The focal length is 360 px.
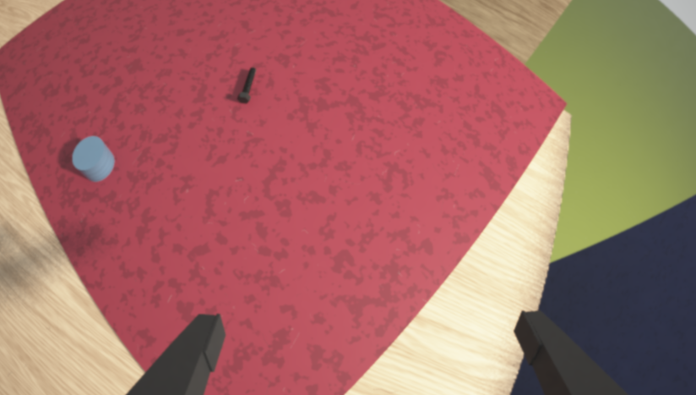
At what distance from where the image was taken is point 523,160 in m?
0.30

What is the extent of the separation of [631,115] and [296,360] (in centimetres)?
222.3

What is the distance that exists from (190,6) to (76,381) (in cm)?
35.2

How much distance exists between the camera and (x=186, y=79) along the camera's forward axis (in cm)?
27.6

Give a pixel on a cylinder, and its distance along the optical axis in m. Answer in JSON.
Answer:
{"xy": [93, 159], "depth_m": 0.216}

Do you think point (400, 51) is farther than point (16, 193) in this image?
Yes

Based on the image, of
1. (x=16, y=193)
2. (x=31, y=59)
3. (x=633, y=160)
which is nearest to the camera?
(x=16, y=193)

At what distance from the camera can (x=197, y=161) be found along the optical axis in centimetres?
25.0

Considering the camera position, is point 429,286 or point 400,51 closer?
point 429,286

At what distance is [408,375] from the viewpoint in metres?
0.22

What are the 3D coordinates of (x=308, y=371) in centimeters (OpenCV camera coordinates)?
(-2.4, 10.9, 20.7)

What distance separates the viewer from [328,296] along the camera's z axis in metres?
0.23

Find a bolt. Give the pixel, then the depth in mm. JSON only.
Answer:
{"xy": [247, 87], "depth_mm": 272}

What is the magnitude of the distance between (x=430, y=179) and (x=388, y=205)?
1.65 inches

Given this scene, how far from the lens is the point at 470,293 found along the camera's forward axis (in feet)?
0.80

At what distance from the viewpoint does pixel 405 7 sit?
354 mm

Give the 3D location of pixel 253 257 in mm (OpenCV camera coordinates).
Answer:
(-62, 39, 230)

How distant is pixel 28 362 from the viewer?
17.1cm

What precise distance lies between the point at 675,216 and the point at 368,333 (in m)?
0.45
